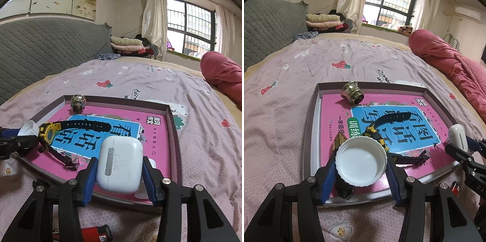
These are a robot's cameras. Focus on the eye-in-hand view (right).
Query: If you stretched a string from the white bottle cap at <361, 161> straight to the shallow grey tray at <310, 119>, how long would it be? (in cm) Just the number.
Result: 10.5
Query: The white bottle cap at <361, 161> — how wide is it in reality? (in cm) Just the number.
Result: 5.0
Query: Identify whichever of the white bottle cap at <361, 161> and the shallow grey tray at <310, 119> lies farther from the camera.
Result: shallow grey tray
